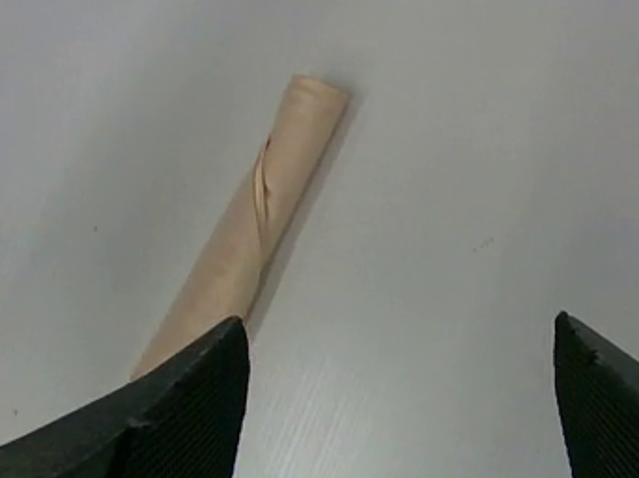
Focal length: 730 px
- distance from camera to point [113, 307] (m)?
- 0.526 meters.
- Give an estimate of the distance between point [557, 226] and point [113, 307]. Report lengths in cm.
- 30.6 centimeters.
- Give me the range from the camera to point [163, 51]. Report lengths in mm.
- 568 millimeters.
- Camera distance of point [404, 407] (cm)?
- 42.8 centimeters.
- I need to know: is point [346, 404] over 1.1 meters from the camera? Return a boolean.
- False
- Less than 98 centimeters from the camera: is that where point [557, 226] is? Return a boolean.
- True
